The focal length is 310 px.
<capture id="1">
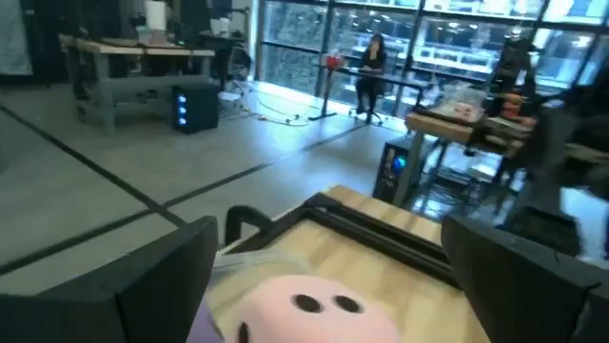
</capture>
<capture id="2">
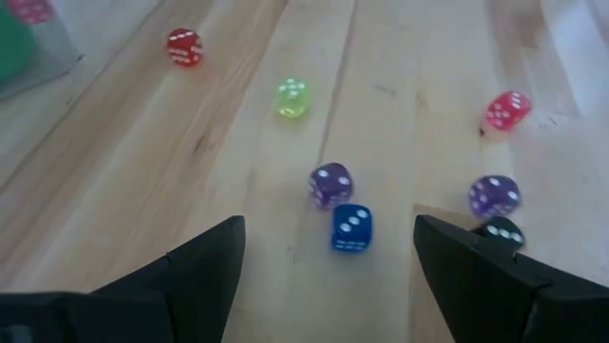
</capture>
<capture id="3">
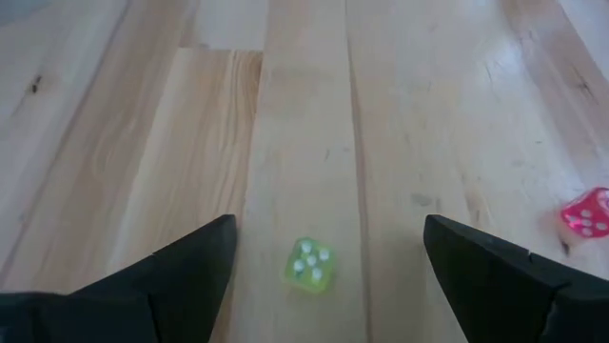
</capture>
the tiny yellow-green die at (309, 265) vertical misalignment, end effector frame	down by 0.6 cm
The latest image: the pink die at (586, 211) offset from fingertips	right by 9.2 cm / up by 0.5 cm / forward by 0.4 cm
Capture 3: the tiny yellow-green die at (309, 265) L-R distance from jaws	left by 0.9 cm
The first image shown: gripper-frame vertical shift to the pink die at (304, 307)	down by 6.5 cm
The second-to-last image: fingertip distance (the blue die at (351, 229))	0.6 cm
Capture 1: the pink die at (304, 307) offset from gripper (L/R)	left by 1.1 cm
